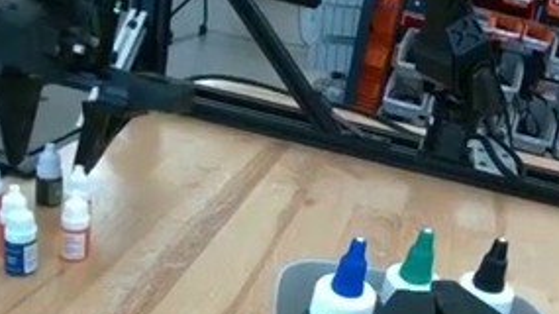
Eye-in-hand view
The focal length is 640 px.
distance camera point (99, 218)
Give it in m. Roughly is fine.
Approximately 0.51 metres
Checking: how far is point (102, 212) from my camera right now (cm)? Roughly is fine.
Approximately 52 centimetres
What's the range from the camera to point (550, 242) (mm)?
Approximately 591 millimetres
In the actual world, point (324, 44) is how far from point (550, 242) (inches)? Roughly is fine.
Approximately 91 inches
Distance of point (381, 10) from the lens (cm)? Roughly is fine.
Approximately 257 centimetres
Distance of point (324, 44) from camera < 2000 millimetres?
No
